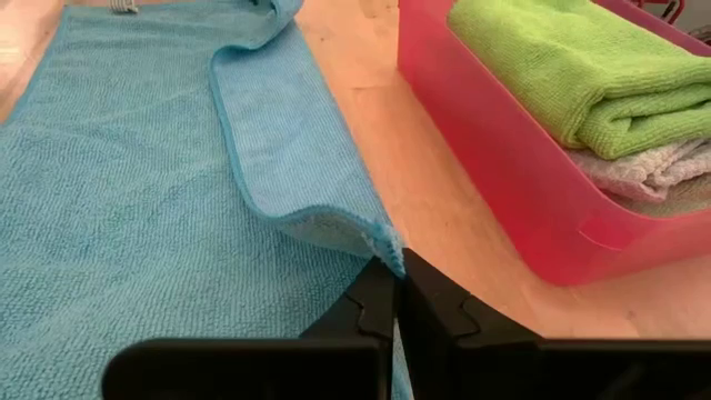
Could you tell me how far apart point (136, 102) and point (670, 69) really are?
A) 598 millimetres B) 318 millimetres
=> B
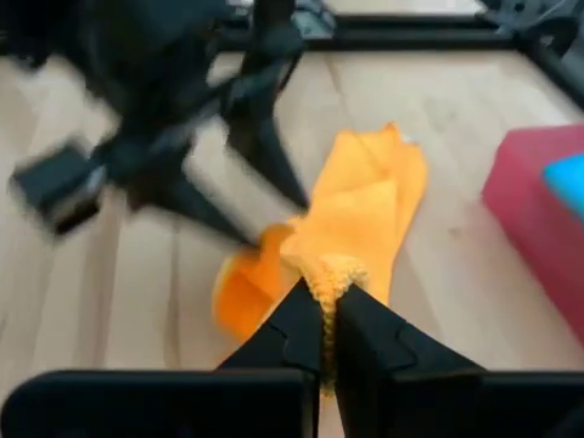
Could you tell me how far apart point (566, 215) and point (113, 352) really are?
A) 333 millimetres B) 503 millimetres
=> A
